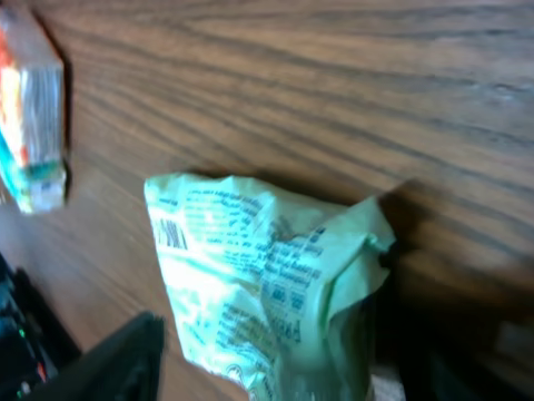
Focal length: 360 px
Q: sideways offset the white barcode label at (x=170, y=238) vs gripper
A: Left 41 millimetres
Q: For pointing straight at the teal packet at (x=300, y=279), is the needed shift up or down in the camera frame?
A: Up
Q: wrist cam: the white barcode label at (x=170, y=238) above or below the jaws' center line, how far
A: Up 7 millimetres
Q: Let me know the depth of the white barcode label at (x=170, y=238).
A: 124 millimetres
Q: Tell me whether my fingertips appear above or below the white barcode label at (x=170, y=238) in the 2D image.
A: Below
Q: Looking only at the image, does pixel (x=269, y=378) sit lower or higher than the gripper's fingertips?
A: Lower
